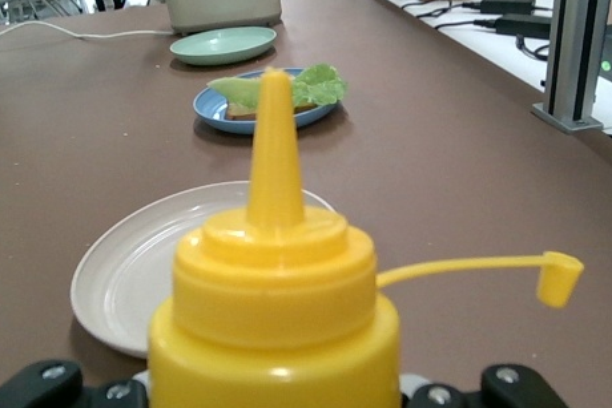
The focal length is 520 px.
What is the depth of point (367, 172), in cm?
51.8
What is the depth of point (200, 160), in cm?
57.8
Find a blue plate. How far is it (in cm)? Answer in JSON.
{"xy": [210, 104], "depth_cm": 67.1}
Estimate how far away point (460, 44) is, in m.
0.90
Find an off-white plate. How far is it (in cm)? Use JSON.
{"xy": [123, 277], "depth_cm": 39.0}
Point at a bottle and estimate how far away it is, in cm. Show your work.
Pixel: (273, 355)
Endpoints: (173, 272), (375, 272)
Size in the image = 375 - 173 = 202 px
True size ≈ 3.6 cm
Depth = focal length · true size / size in the image = 520 · 3.6 / 202 = 9.3 cm
